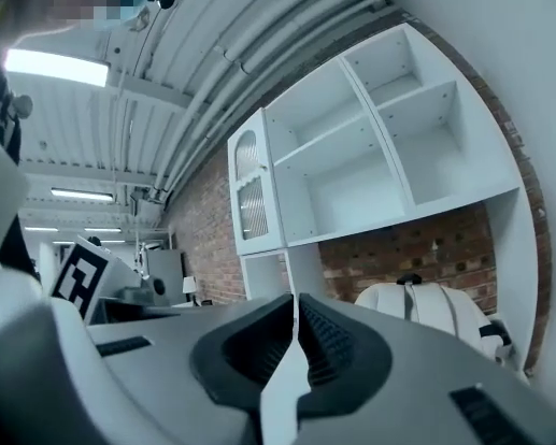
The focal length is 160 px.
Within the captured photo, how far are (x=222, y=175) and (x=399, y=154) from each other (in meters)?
1.496

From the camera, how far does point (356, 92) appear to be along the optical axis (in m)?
0.386

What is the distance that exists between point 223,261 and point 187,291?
677 millimetres

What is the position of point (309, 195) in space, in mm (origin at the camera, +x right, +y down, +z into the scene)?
(152, -135, 779)

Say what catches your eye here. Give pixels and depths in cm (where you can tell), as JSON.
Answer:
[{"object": "white band", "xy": [281, 397]}, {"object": "backpack", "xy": [430, 311], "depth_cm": 23.6}]

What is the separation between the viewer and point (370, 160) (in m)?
0.577

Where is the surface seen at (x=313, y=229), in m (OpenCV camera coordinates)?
(0.162, 0.033, 0.733)

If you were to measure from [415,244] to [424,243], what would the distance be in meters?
0.035

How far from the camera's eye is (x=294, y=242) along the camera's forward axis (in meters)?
0.555

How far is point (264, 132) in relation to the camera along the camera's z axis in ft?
2.124

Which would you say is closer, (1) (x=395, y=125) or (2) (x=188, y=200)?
(1) (x=395, y=125)

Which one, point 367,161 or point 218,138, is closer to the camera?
point 367,161

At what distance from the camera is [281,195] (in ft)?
2.034

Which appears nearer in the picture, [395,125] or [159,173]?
[395,125]

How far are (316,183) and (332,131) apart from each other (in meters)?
0.321

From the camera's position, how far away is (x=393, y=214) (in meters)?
0.524

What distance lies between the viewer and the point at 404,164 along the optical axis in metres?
0.485

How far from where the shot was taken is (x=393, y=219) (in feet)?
1.108
